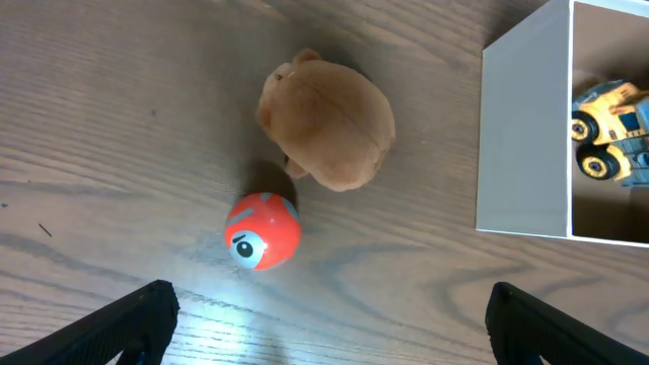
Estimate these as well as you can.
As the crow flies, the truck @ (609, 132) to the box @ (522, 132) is 11 centimeters.
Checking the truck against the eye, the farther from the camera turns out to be the truck.
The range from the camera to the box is 27 centimeters.
